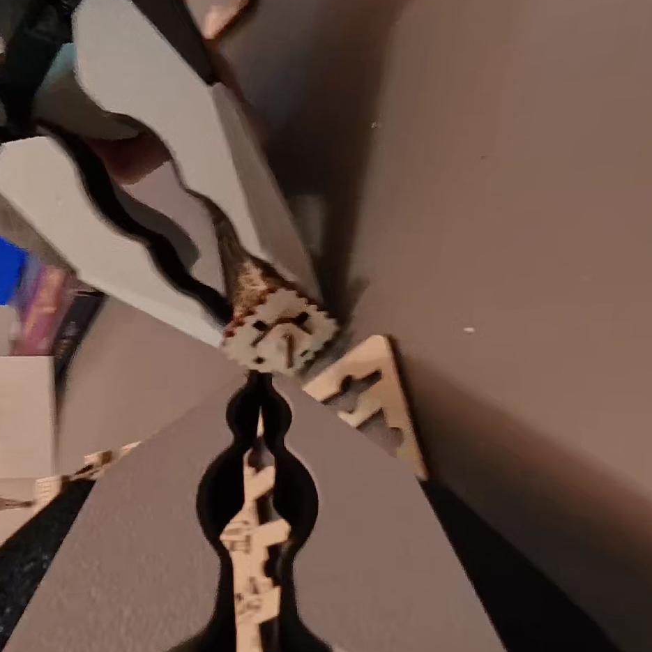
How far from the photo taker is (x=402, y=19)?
18.7 cm

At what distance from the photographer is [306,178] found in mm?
206

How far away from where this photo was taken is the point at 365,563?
0.077 m

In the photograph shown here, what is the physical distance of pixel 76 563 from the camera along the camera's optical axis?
2.80 inches

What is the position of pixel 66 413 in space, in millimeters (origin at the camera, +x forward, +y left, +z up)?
(367, 183, -63)

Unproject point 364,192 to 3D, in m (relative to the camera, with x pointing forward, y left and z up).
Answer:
(0.179, -0.009, 0.036)

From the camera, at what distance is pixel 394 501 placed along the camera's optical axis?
0.091 meters

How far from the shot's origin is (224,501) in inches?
3.88

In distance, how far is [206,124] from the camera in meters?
0.161

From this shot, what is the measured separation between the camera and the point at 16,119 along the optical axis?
0.574ft

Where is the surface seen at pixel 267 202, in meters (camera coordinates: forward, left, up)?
(0.166, 0.018, 0.032)

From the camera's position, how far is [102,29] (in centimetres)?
16.3
